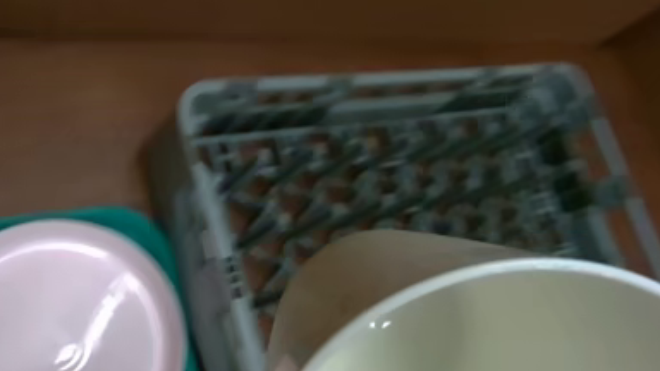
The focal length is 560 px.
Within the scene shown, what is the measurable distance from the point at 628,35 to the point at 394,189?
54.4 cm

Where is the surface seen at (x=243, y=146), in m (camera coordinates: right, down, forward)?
(-0.082, -0.036, 0.516)

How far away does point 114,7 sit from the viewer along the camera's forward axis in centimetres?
46.9

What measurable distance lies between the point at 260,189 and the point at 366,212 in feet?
0.363

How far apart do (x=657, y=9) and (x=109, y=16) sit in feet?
2.473

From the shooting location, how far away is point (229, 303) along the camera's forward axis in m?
0.377

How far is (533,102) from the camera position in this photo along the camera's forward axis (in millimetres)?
705

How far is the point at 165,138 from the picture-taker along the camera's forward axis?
427 millimetres

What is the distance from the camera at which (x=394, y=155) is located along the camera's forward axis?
597mm

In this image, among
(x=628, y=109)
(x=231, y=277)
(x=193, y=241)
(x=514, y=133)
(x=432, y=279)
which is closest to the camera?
(x=432, y=279)

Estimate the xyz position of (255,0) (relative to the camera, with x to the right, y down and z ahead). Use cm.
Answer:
(-7.1, -17.3, 52.6)

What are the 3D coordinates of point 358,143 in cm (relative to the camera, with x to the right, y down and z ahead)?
(2.7, -4.2, 57.9)

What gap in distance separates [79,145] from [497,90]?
1.467 feet

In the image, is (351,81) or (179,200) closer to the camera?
(179,200)

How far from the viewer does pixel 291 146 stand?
543 millimetres

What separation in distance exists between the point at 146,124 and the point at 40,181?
0.355 ft

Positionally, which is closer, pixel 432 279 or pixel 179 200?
pixel 432 279

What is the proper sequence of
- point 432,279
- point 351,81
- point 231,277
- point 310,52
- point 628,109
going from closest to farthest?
point 432,279 → point 231,277 → point 351,81 → point 310,52 → point 628,109

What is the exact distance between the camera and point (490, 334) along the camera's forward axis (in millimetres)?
124

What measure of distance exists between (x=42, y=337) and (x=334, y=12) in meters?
0.415

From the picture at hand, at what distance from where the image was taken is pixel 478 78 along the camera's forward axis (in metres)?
0.600

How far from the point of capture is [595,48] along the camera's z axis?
0.905 metres

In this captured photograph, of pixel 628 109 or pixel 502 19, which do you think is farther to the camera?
pixel 628 109
